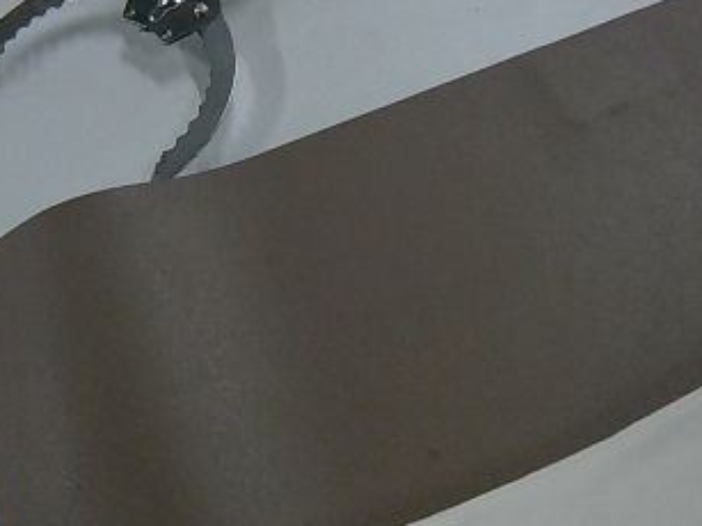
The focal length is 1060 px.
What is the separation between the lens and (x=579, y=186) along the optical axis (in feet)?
1.044

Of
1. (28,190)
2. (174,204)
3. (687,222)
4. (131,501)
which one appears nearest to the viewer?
(131,501)

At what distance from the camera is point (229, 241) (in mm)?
326

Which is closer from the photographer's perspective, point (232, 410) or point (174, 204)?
point (232, 410)

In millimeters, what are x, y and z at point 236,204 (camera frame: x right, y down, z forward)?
(-36, -18, 332)

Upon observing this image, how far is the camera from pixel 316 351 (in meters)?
0.302

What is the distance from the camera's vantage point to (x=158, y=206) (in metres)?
0.335

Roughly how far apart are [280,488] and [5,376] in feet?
0.299

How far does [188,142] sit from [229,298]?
16.7cm

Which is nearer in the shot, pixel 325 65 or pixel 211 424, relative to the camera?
pixel 211 424

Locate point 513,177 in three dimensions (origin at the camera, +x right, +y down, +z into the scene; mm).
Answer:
(49, -26, 323)

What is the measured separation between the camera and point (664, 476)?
0.883 feet

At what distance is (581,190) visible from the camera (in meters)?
0.317

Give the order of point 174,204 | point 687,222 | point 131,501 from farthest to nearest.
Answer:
1. point 174,204
2. point 687,222
3. point 131,501

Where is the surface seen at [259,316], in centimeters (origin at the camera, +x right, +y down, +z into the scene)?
(-2.7, 1.6, 31.0)

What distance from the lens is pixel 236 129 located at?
0.484 metres

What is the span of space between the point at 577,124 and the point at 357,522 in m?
0.140

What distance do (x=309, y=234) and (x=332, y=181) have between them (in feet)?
0.066

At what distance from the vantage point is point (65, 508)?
11.35 inches

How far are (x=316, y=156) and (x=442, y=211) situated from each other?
1.81 inches

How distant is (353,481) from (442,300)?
5.8cm

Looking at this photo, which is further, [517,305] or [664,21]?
[664,21]

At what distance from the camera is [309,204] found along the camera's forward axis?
1.078 ft
